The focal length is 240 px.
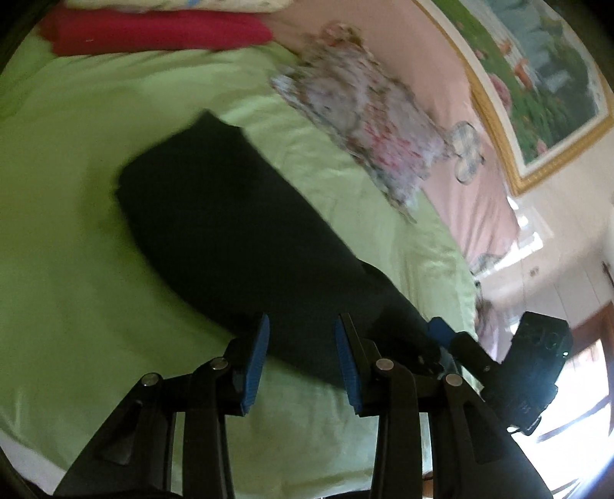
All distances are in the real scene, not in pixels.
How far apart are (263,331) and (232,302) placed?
0.130 feet

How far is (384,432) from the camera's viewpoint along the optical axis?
0.05 m

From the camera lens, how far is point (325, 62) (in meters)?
0.39

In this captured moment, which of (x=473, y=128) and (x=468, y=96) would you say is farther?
(x=473, y=128)

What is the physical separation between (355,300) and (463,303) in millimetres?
733

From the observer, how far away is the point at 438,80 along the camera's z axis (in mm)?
397

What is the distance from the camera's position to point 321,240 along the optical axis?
206mm

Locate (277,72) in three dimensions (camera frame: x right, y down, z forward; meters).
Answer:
(-0.050, -0.380, 0.374)

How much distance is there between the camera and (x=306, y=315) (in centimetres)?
16.9

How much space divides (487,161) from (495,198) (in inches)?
6.40

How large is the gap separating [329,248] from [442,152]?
1.823 ft

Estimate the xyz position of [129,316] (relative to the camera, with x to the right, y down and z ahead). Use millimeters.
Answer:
(-93, 31, 100)

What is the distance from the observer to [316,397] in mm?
169

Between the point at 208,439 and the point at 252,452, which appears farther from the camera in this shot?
the point at 252,452

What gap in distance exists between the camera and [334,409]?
0.17 meters

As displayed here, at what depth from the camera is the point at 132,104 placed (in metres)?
0.14

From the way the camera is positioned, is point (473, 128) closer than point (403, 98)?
No
